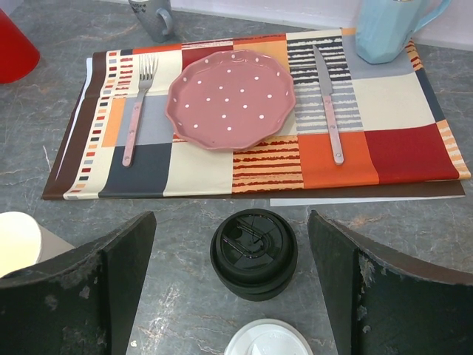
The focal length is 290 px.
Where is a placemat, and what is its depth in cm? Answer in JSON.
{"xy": [396, 136], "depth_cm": 38.8}
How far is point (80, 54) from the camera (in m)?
0.566
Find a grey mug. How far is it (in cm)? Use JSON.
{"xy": [153, 14], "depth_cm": 48.8}
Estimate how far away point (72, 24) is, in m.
0.617
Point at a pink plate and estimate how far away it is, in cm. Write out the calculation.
Pixel: (232, 99)
Edges: (168, 99), (295, 99)
Span in the image = 295 − 168 = 127 px
Real span ≈ 19.4 cm
Depth = focal length × real span ÷ span in the image = 290 × 19.4 ÷ 127 = 44.3 cm
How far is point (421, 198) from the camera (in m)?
0.348
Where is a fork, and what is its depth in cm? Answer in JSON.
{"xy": [146, 61], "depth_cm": 51.8}
